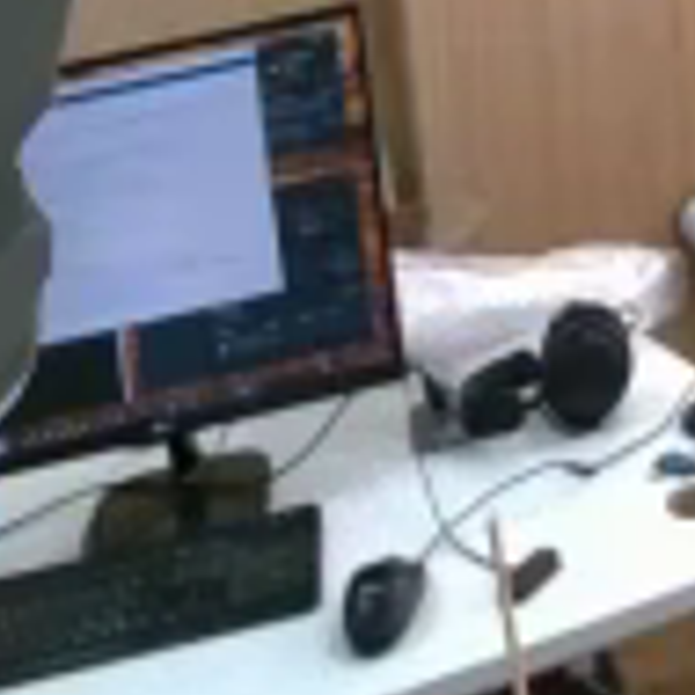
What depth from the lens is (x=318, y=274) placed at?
1.114 meters

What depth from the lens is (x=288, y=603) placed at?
94.3cm

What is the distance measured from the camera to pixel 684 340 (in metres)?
2.898

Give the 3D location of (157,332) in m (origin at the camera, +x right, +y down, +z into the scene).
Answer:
(-0.204, -0.015, 1.120)

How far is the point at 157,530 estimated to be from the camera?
1.115 metres

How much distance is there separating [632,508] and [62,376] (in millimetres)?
608

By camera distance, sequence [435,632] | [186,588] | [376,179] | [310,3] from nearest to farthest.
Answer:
[435,632], [186,588], [376,179], [310,3]

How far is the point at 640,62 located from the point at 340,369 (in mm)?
1842

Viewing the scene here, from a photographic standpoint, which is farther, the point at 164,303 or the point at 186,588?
the point at 164,303

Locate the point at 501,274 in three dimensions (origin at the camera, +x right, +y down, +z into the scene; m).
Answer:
(0.194, -0.070, 1.253)

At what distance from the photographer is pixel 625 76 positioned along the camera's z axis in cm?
265.7

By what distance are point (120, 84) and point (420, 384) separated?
48.7 cm

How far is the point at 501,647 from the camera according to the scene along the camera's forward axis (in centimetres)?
83.0

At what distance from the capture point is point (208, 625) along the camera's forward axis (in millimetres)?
943

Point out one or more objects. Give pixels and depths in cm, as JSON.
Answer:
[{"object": "monitor", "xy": [223, 230], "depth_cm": 111.0}, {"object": "keyboard", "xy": [91, 618], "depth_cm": 97.9}, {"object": "white desk", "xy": [596, 559], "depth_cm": 90.3}, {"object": "mouse", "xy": [384, 603], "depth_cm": 86.0}]

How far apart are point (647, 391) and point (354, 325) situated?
1.169 ft

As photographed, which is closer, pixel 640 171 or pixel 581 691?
pixel 581 691

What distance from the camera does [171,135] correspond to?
1101 mm
